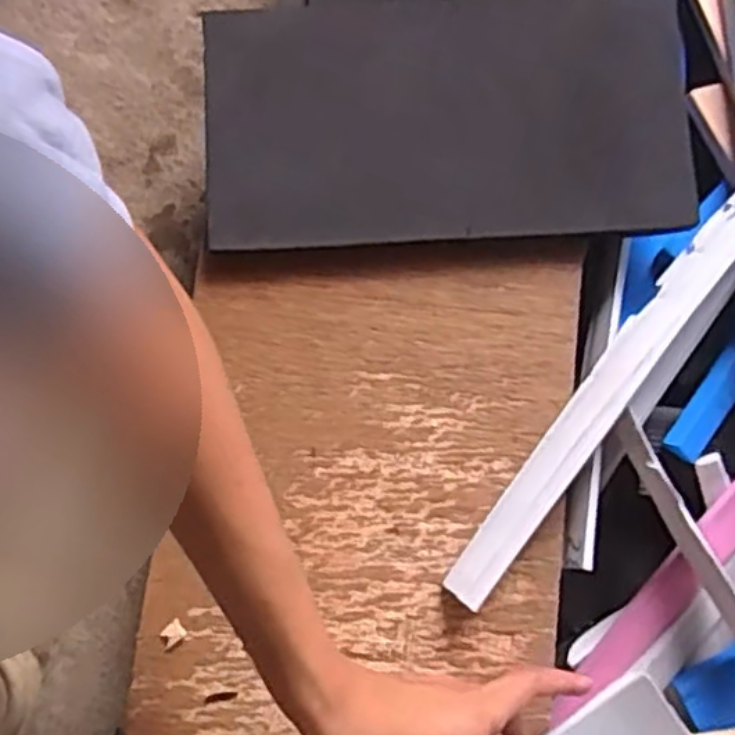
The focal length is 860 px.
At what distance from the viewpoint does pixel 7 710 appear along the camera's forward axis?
495 mm

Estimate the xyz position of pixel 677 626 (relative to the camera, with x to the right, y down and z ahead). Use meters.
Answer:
(0.171, 0.142, 0.480)

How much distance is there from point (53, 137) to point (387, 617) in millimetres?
306

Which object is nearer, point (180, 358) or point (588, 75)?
point (180, 358)

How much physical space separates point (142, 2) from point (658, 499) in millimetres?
482

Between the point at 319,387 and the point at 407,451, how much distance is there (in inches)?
2.43

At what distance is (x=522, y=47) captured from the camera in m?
0.522

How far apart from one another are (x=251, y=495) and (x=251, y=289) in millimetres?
179

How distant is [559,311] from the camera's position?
498 mm

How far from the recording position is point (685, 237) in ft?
1.662

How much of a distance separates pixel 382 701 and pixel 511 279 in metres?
0.246

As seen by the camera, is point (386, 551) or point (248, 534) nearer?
point (248, 534)

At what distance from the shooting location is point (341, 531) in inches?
18.85

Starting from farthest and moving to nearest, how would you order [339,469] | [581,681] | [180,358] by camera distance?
[339,469]
[581,681]
[180,358]

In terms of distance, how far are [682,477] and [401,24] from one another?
321 mm

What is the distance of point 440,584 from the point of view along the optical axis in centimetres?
47.3

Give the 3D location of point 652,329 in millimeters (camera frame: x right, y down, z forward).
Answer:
(160, -21, 485)

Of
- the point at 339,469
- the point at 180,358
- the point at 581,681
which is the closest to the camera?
the point at 180,358

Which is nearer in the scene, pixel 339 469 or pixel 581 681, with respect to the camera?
pixel 581 681

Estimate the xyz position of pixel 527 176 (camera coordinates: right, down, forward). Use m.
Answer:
(0.092, -0.110, 0.492)

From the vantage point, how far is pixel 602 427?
0.471 m

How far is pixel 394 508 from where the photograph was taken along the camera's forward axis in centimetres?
48.2

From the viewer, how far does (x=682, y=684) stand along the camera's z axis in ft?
1.533
